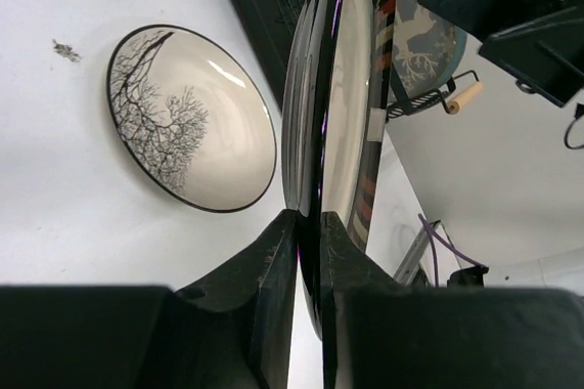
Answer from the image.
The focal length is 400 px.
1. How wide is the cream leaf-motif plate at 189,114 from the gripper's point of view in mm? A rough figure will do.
209 mm
